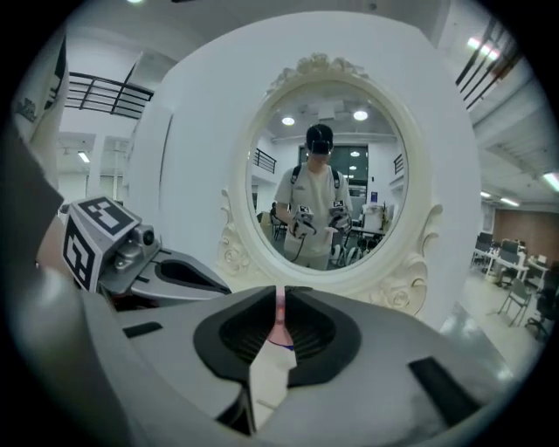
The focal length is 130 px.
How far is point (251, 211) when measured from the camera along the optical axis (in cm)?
43.1

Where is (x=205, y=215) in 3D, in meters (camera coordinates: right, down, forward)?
(-0.323, -0.023, 0.535)

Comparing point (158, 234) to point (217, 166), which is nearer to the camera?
point (217, 166)

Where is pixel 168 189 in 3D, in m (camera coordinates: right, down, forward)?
(-0.791, -0.224, 0.763)

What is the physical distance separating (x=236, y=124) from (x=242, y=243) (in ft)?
1.42

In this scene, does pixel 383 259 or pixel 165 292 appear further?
pixel 383 259

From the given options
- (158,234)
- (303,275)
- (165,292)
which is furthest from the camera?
(158,234)

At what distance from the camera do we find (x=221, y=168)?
1.514 ft

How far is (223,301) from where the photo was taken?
7.3 cm

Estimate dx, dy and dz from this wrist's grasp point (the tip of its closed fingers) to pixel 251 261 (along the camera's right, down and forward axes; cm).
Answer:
(-8.2, 8.2, 30.8)

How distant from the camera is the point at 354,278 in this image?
272 mm

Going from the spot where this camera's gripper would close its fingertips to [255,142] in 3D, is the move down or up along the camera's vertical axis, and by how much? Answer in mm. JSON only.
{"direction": "up", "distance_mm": 318}

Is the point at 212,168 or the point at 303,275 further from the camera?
the point at 212,168

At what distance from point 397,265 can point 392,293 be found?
7.1cm

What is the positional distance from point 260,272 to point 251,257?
0.06 meters

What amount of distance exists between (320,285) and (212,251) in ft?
1.49

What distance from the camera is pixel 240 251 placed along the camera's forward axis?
426 millimetres

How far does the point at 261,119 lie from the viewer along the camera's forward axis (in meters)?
0.37

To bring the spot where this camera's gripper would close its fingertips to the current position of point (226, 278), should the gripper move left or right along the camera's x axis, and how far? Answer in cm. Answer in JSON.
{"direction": "left", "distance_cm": 19.9}

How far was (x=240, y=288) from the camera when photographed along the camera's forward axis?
1.416 feet

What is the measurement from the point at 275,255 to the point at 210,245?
315 millimetres

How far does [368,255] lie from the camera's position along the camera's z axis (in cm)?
29.4

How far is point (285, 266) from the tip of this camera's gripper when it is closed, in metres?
0.28

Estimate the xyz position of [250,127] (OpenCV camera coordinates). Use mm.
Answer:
(-94, -304, 371)

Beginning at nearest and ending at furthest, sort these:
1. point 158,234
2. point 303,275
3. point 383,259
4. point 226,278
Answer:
point 383,259 < point 303,275 < point 226,278 < point 158,234

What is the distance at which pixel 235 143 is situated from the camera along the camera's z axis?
40.8 centimetres

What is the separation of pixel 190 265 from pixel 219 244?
34.1 cm
